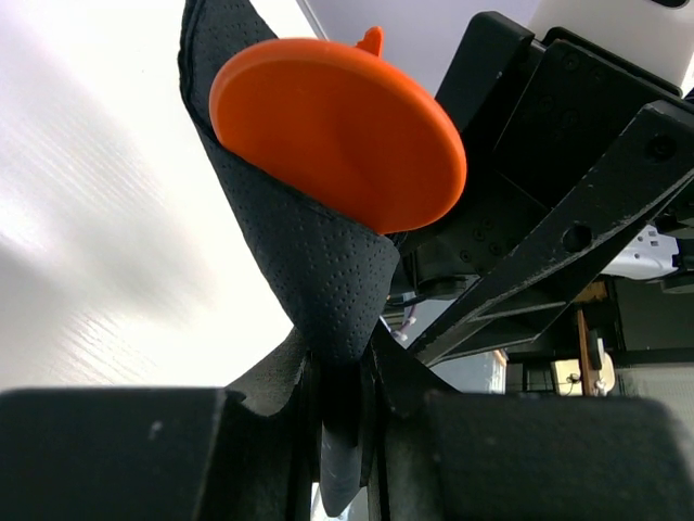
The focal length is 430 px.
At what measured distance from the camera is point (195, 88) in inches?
3.23

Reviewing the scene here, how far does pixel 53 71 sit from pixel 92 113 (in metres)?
0.030

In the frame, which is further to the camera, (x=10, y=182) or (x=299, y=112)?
(x=10, y=182)

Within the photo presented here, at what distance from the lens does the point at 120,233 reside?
27.6 cm

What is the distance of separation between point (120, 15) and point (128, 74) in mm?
44

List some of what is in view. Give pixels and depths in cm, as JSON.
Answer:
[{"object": "napkin", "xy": [315, 271], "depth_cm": 9.0}, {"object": "orange spoon bowl", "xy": [336, 130], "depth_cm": 7.7}]

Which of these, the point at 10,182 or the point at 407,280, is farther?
the point at 407,280

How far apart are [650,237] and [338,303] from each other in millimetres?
435

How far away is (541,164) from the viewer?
164 millimetres

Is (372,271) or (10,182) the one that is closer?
(372,271)

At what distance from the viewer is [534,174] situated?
169 mm

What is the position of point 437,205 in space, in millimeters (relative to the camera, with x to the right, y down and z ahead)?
(18, -12, 88)

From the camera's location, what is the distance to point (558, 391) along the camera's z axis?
3151 millimetres

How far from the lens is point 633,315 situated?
13.414ft

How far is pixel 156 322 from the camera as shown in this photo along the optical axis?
0.287 meters

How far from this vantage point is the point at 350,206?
0.089 meters

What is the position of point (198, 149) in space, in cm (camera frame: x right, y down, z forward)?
(-12.0, -9.1, 34.1)

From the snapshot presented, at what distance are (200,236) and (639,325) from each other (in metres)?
4.735
